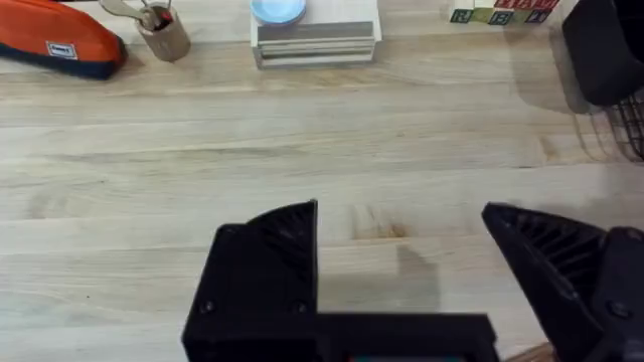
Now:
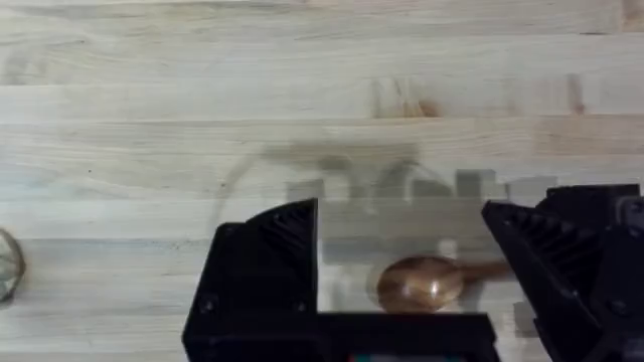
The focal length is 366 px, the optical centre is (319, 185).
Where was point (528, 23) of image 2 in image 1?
[471, 160]
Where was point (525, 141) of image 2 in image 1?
[486, 256]
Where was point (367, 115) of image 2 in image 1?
[346, 236]
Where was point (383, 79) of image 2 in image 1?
[358, 207]
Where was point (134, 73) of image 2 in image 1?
[143, 207]
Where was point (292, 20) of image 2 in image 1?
[281, 162]
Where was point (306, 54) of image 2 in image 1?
[292, 188]
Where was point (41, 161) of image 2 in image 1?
[43, 288]
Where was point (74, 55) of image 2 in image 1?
[93, 193]
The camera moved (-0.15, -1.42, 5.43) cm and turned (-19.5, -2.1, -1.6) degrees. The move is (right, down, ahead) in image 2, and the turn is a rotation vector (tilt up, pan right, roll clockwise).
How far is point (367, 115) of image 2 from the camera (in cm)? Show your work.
In image 1: (346, 236)
Lens distortion: small
Without the rotation = (346, 236) rotated by (19.5, 2.1, 1.6) degrees = (360, 111)
Disparity in x = 360 − 367 = -7 px, too small to triangulate
Estimated depth ≈ 42.5 cm
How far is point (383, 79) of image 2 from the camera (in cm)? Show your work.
In image 1: (358, 207)
Lens distortion: small
Without the rotation = (358, 207) rotated by (19.5, 2.1, 1.6) degrees = (375, 81)
Disparity in x = 375 − 383 = -8 px, too small to triangulate
Estimated depth ≈ 42.3 cm
